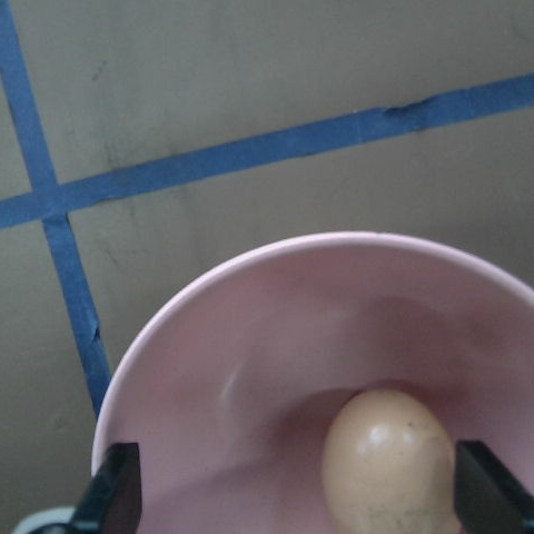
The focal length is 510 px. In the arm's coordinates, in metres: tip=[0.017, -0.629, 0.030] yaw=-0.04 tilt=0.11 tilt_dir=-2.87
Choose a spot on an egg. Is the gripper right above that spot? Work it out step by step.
Egg: pixel (389, 456)
Going straight down, the gripper lands at: (295, 424)
Gap right in the image ≈ 0.028 m
Gap up in the image ≈ 0.005 m, after correcting for the viewing angle (in raw pixels, the point is below the landing spot)
Image right, in the arm's axes = (cos(yaw), sin(yaw)) = (cos(-0.04), sin(-0.04)) = (0.999, -0.040)
Image up, in the arm's axes = (-sin(yaw), cos(yaw)) = (0.040, 0.999)
Move = gap right × image right + gap up × image up = 0.028 × (0.999, -0.040) + 0.005 × (0.040, 0.999) = (0.028, 0.004) m
Goal = tip + move = (0.017, -0.629) + (0.028, 0.004) = (0.045, -0.625) m
Length of the move = √(0.028² + 0.004²) = 0.028 m
Lined up (within 0.02 m)? 0.028 ≥ 0.02, so no
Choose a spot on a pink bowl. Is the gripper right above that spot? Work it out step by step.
Pink bowl: pixel (228, 300)
Going straight down, the gripper lands at: (295, 424)
Gap right in the image ≈ -0.018 m
Gap up in the image ≈ 0.050 m
Image right, in the arm's axes = (cos(yaw), sin(yaw)) = (cos(-0.04), sin(-0.04)) = (0.999, -0.040)
Image up, in the arm's axes = (-sin(yaw), cos(yaw)) = (0.040, 0.999)
Move = gap right × image right + gap up × image up = -0.018 × (0.999, -0.040) + 0.050 × (0.040, 0.999) = (-0.016, 0.051) m
Goal = tip + move = (0.017, -0.629) + (-0.016, 0.051) = (0.001, -0.578) m
Length of the move = √((-0.016)² + 0.051²) = 0.053 m
Lined up (within 0.02 m)? 0.053 ≥ 0.02, so no
